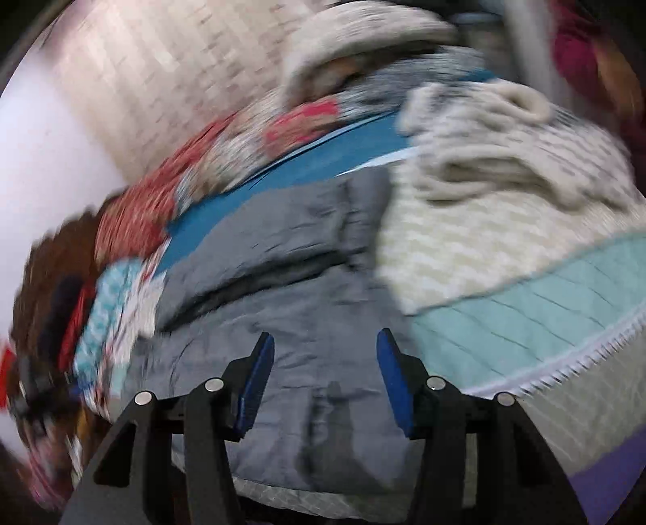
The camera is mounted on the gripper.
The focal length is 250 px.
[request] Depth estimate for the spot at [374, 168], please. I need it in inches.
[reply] 12.9 inches
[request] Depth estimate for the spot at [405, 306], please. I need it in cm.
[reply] 20.9 centimeters
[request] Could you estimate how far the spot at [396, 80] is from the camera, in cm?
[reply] 49.1 centimeters
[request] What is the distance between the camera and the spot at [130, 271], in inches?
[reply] 36.2 inches
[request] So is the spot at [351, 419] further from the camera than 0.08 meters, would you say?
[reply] yes
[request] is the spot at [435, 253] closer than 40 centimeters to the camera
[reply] yes
